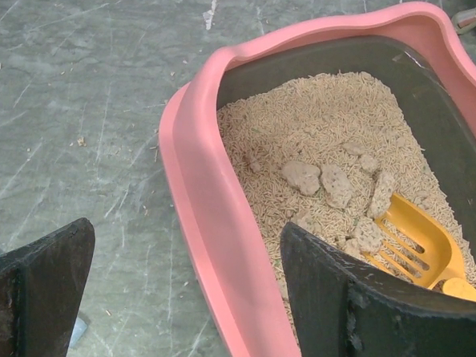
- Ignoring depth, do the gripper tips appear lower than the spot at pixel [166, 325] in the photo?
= no
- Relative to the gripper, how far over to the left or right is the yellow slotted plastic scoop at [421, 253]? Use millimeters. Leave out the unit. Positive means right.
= +216
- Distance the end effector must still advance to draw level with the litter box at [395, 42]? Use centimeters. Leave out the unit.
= 22.8
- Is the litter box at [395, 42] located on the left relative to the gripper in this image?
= no
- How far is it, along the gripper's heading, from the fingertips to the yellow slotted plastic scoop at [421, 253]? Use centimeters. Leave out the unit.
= 7.7
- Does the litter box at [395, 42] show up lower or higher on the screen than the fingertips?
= higher
